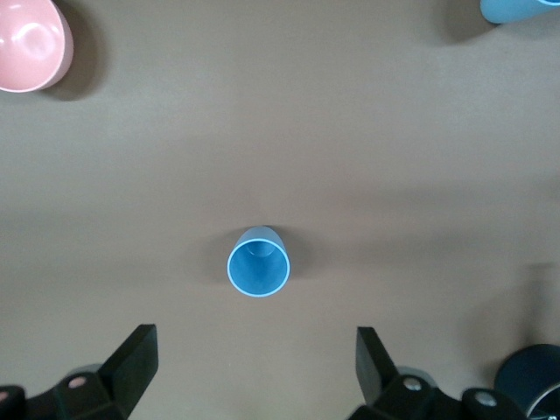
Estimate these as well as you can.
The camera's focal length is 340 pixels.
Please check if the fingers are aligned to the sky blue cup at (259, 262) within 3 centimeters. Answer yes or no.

no

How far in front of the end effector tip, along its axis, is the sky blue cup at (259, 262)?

~35.5 centimeters

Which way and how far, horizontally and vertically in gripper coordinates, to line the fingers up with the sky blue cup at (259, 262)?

2.1 centimeters to the left; 6.0 centimeters down

